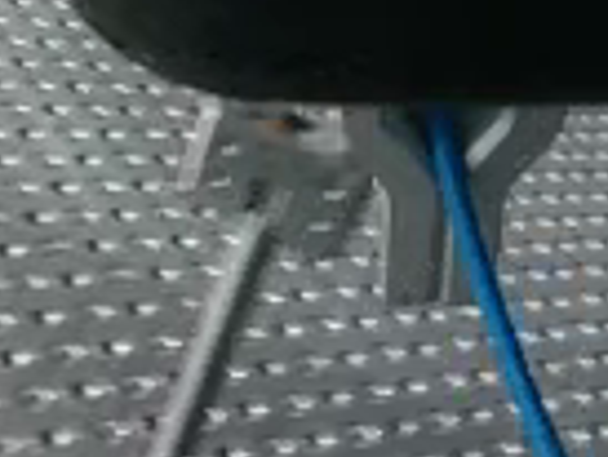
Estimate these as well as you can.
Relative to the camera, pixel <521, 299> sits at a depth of 45.8 cm.
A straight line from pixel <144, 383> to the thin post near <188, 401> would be 9.0 cm long.
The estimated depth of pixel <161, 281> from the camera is 39.5 cm.
